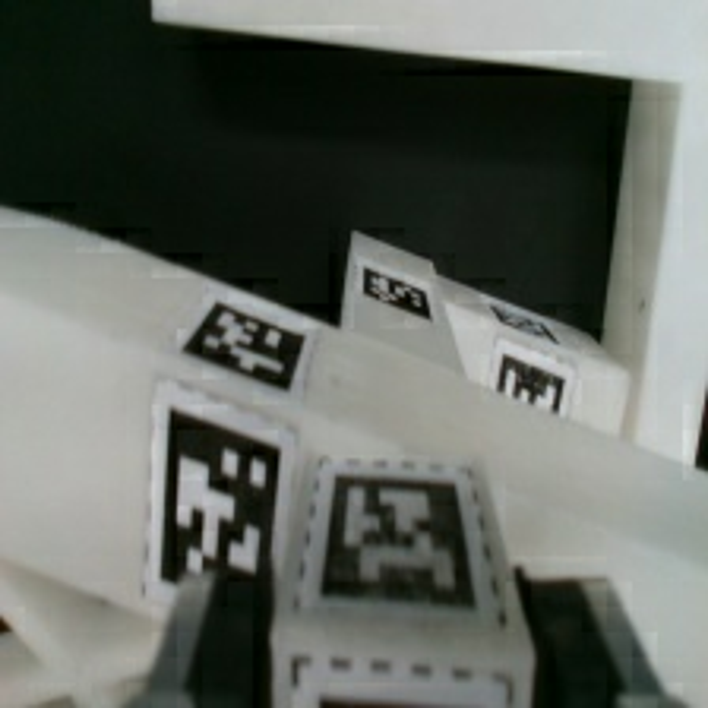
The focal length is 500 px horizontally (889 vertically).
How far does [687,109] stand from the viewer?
141 mm

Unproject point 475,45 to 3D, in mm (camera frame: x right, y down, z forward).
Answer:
(33, -48, 140)

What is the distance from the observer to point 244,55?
0.172 metres

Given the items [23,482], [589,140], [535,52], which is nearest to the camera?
[23,482]

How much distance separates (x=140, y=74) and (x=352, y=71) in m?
0.074

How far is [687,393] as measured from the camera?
0.507ft

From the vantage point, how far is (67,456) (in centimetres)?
8.6

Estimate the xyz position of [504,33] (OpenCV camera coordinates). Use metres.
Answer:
(0.040, -0.049, 0.139)

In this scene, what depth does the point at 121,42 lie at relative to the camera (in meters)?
0.173

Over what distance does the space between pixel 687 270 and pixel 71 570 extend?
0.164 metres

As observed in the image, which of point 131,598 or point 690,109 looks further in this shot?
point 690,109

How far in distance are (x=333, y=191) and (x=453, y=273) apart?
4.7 cm

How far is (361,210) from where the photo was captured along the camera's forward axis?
0.587 ft

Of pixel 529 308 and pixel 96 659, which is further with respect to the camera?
pixel 529 308

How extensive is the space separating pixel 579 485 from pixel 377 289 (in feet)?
0.221

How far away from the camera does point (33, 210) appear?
184 millimetres

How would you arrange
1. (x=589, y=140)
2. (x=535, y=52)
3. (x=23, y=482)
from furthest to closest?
(x=589, y=140), (x=535, y=52), (x=23, y=482)

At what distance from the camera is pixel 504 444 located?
9.4 centimetres

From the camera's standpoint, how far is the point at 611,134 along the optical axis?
0.172 meters

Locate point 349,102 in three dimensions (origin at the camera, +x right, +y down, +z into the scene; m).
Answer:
(-0.003, -0.048, 0.173)

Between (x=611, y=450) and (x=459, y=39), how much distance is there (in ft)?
0.246

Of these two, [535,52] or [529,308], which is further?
[529,308]
